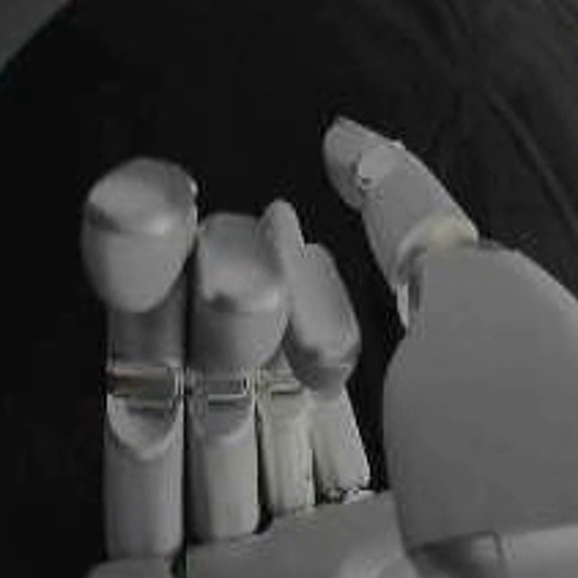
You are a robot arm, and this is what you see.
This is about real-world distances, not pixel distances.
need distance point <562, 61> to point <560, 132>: 343mm
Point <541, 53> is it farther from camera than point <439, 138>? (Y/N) Y
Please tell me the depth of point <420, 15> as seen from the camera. 793mm
